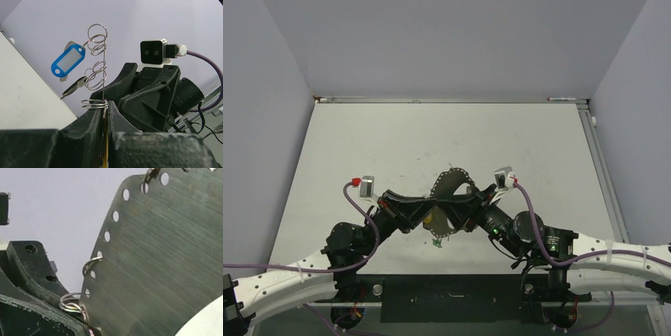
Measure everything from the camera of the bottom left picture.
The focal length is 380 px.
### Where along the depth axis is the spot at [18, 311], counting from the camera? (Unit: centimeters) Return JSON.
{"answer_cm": 19.3}

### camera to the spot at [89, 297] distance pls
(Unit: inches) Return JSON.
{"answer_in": 6.2}

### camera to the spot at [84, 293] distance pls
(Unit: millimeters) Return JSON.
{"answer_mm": 162}

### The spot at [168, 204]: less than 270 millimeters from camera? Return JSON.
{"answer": true}

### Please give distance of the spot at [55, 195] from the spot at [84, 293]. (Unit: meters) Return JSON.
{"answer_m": 0.585}

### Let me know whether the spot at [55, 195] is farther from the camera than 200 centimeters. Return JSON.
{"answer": false}

